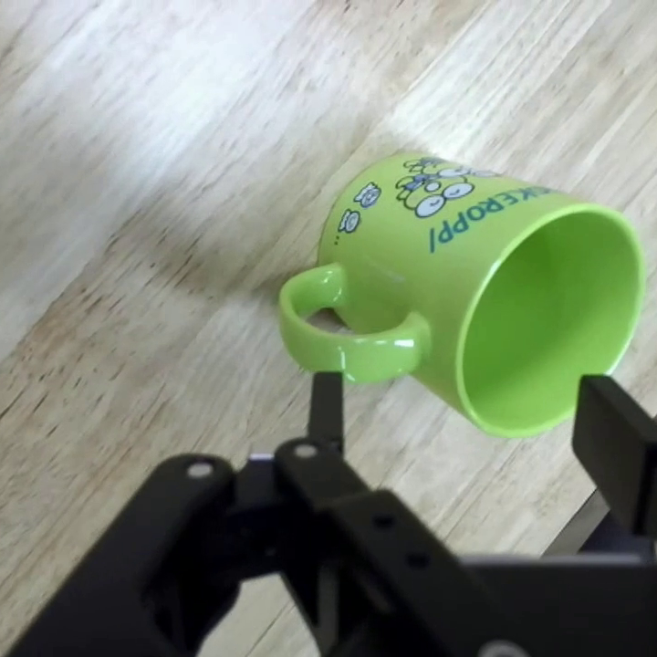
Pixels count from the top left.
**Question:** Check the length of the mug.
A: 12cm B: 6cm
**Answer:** A

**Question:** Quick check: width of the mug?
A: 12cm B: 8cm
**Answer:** B

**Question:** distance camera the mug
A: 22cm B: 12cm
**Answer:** A

